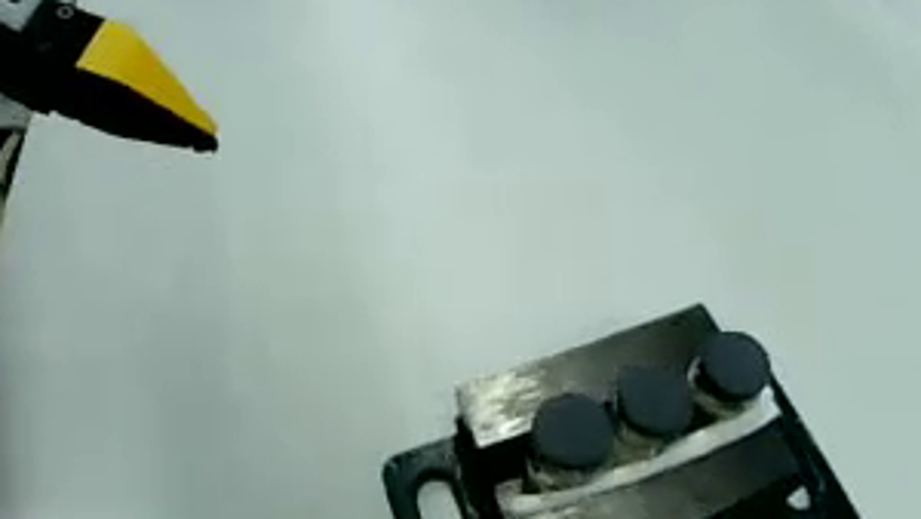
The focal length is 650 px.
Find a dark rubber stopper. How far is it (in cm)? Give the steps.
Pixel: (572, 437)
Edge pixels: (532, 433), (612, 433)
Size in pixels = 612 - 532 = 80 px
Real size ~ 1.8 cm
Depth = focal length * real size / size in pixels = 650 * 1.8 / 80 = 14.6 cm
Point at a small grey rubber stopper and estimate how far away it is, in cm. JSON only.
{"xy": [735, 370], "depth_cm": 15.2}
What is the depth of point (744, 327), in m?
0.236
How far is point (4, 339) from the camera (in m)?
0.237
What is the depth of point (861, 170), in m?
0.291
